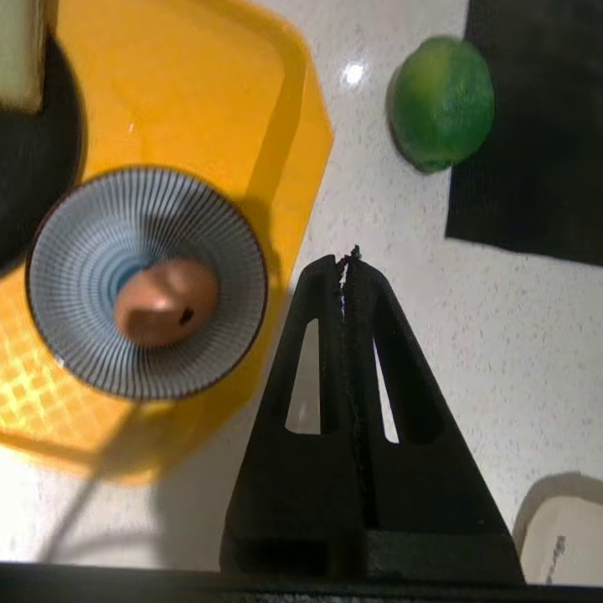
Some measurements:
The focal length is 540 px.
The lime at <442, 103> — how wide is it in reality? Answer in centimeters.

6.8 cm

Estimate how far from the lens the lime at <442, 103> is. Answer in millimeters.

338 mm

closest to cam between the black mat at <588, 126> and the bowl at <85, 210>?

the bowl

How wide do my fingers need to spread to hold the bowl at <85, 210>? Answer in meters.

0.117 m

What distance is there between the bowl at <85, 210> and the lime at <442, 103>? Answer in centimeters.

22.4 cm

